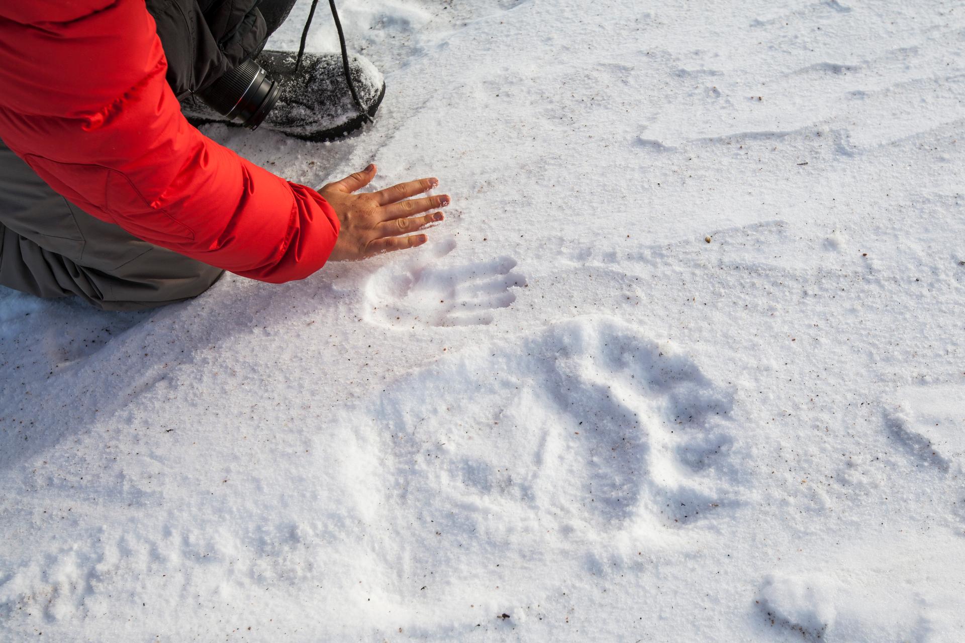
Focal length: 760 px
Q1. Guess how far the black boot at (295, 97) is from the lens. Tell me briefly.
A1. 108.3 cm.

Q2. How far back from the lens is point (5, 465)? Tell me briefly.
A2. Roughly 84.7 cm from the viewpoint.

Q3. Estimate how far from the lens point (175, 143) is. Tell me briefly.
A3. Roughly 69.7 cm from the viewpoint.

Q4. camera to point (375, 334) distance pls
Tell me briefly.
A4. Roughly 89.0 cm.

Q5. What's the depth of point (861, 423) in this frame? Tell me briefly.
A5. Point (861, 423) sits about 80.2 cm away.

